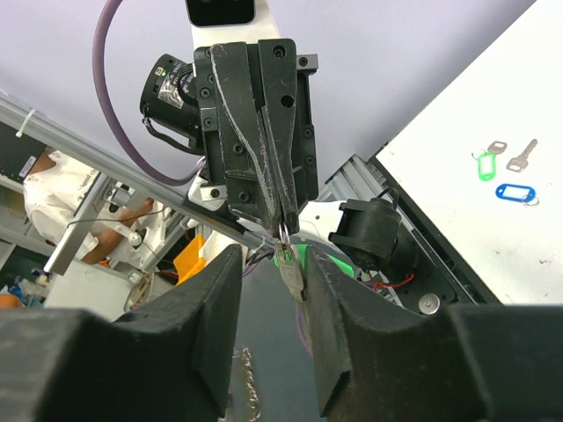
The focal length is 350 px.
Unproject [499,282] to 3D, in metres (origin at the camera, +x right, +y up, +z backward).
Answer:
(0.272, -0.090, -0.425)

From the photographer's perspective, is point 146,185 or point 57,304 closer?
point 146,185

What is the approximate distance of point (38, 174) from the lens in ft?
4.090

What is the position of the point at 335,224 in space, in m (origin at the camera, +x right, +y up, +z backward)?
(0.076, -0.020, -0.473)

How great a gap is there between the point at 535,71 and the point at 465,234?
11.00 inches

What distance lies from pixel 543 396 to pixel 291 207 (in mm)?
129

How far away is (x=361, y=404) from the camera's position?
2.55 inches

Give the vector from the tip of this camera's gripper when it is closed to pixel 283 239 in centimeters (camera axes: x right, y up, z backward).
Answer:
(0.5, 0.5, -0.9)

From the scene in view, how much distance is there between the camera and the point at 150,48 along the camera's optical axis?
1.809 feet

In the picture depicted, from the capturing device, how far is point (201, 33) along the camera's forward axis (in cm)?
22.0

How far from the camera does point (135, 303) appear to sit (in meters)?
2.497

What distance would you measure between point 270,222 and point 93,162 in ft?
1.871

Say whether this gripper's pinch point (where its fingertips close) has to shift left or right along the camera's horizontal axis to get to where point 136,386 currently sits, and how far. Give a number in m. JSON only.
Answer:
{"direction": "left", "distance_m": 0.016}

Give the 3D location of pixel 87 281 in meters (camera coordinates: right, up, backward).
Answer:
(-1.390, -0.521, -2.485)

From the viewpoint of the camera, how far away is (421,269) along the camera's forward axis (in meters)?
0.503

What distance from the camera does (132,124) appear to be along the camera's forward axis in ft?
2.022

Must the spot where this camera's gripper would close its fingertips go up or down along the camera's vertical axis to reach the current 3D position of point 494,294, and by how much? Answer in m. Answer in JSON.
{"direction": "down", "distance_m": 0.087}

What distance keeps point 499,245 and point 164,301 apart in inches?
18.78

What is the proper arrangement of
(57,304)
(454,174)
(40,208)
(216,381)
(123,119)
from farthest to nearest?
(57,304), (40,208), (123,119), (454,174), (216,381)

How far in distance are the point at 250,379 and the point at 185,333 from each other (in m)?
0.683

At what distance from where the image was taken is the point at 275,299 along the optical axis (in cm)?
73.0

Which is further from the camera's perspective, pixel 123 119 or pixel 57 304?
pixel 57 304

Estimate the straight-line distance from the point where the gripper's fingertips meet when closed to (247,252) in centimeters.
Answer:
72.0

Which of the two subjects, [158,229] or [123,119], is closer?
[123,119]

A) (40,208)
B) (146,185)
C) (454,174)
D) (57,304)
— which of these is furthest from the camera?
(57,304)

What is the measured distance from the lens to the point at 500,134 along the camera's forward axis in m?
0.515

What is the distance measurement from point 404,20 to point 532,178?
0.351 metres
